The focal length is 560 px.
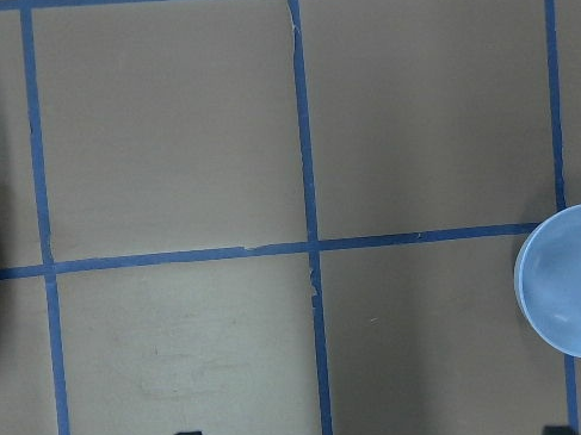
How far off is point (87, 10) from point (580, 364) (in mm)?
568

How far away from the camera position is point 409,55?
0.510 meters

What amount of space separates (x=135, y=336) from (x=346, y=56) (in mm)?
323

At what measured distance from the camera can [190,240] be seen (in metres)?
0.521

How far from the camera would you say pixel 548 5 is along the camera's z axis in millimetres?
506

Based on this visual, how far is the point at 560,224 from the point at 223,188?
314 mm

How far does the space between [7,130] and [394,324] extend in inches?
15.44

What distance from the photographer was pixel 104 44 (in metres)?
0.511

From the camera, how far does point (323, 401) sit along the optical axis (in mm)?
529

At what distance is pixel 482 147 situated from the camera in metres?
0.515

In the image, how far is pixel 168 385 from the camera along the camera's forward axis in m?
0.528

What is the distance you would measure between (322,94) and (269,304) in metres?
0.200

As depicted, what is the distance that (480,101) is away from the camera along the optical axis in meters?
0.512

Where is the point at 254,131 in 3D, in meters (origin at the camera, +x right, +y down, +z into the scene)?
(-0.032, -0.078, 0.515)

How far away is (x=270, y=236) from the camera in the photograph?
52.1 centimetres

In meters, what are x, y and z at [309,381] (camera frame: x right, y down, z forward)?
(0.018, 0.157, 0.529)

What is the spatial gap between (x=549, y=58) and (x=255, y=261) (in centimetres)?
33.3

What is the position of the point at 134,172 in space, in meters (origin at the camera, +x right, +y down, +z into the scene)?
(-0.140, -0.041, 0.518)
